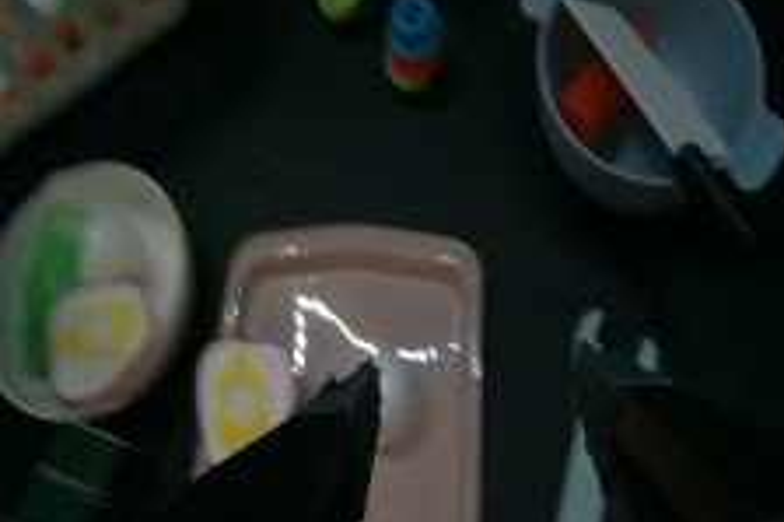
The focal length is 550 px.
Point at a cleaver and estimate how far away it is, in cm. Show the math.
Pixel: (694, 148)
Edge pixels: (600, 4), (754, 242)
Span in the image = √((754 − 600)² + (242 − 4)²) = 283 px
Real span ≈ 15.3 cm
Distance = focal length × real span ÷ span in the image = 550 × 15.3 ÷ 283 = 29.7 cm
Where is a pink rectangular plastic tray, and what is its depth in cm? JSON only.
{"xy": [337, 299], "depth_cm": 34.6}
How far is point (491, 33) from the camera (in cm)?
39.3
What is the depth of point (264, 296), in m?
0.351
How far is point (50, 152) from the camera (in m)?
0.398
